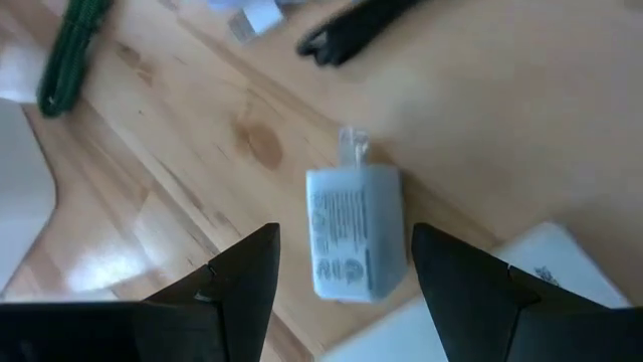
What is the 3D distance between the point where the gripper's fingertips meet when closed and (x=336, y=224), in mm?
9

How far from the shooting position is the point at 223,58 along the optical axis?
183 mm

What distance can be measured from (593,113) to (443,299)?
0.085 meters

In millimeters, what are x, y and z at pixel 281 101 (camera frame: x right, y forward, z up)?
(-21, 165, 42)

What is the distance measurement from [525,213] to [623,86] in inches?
2.02

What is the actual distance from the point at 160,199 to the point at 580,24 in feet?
0.742

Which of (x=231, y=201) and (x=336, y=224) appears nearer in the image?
(x=336, y=224)

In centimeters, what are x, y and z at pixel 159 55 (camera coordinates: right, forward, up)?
(-10.6, 20.7, 8.2)

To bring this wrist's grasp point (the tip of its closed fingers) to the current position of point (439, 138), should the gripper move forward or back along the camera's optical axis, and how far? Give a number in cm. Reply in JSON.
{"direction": "forward", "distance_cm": 2.2}

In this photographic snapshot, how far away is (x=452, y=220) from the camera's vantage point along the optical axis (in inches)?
5.08

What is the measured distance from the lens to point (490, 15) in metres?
0.127

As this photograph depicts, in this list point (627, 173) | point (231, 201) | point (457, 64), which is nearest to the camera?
point (627, 173)

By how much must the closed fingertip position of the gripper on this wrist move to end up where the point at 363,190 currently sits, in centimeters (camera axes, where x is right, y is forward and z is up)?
(0.3, 0.1, 1.7)

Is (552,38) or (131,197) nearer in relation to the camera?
(552,38)

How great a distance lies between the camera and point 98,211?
23.9 cm

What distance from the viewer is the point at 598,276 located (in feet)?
0.315

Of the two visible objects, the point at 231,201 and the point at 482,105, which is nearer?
the point at 482,105

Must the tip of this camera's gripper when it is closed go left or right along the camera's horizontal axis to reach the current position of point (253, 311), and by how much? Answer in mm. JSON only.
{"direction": "left", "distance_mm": 27}

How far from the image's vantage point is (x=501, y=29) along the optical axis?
125mm

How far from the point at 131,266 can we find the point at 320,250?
0.565 feet

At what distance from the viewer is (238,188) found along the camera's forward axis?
0.178m

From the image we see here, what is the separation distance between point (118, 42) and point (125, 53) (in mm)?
13

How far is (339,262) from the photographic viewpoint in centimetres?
11.4

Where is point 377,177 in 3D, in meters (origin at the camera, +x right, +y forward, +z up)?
(0.019, 0.116, 0.002)

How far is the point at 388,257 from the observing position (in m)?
0.118

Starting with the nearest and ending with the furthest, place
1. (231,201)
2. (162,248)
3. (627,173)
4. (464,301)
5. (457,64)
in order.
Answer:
(464,301), (627,173), (457,64), (231,201), (162,248)

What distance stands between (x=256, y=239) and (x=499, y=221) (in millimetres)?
90
